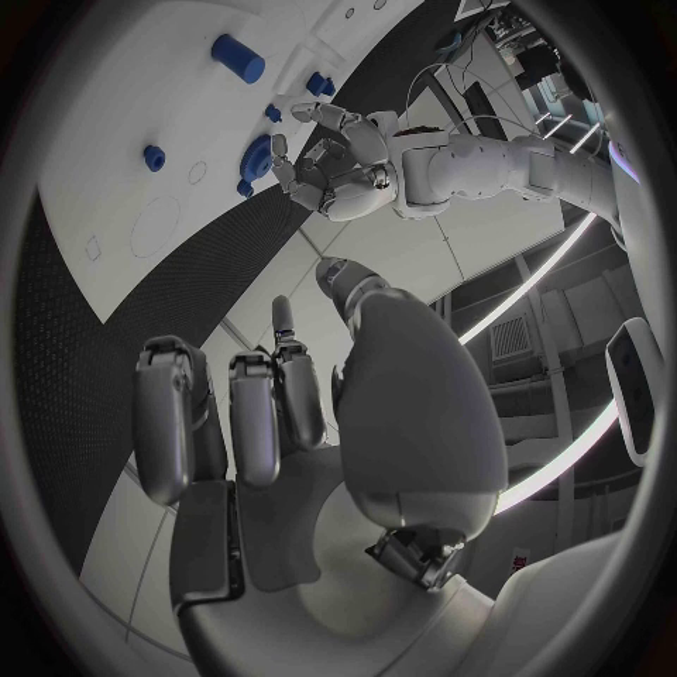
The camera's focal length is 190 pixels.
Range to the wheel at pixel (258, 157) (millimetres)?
199 mm or so.

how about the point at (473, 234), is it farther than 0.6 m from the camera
yes

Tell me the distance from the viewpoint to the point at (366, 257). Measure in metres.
Close to 1.227 m.

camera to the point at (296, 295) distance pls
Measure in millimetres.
It's about 1218 mm away.

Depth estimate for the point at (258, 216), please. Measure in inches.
Its depth is about 16.2 in.

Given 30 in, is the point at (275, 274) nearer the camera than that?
no

